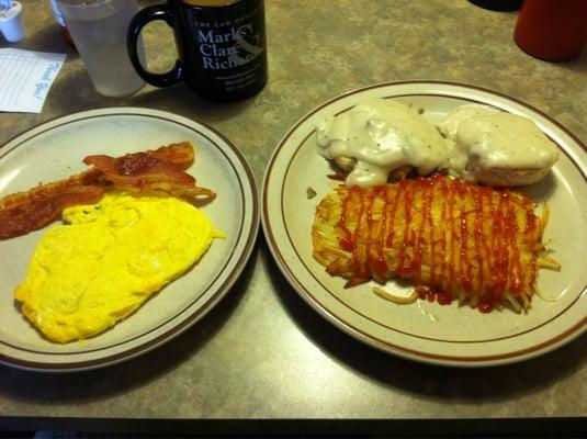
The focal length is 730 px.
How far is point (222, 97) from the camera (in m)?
0.706
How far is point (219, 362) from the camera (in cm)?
54.6
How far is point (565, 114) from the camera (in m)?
0.713
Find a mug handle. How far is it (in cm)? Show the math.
Position in the image: (134, 41)
Opposite edges: (142, 9), (160, 86)
Apparent size = √((160 − 142)² + (86 − 9)²) = 79 px
Real size ≈ 7.0 cm
Distance from the camera = focal length × real size / apparent size = 730 × 7.0 / 79 = 64.7 cm
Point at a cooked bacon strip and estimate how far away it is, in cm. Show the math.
Position in the image: (147, 176)
Opposite edges: (83, 159), (214, 193)
Apparent size = √((214 − 83)² + (193 − 159)²) = 135 px
Real size ≈ 11.5 cm
Distance from the camera = focal length × real size / apparent size = 730 × 11.5 / 135 = 62.2 cm
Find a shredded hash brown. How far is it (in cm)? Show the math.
Position in the image: (435, 240)
Opposite edges: (314, 225), (557, 265)
Apparent size = √((557 − 314)² + (265 − 225)²) = 246 px
Real size ≈ 19.2 cm
Distance from the camera = focal length × real size / apparent size = 730 × 19.2 / 246 = 57.0 cm
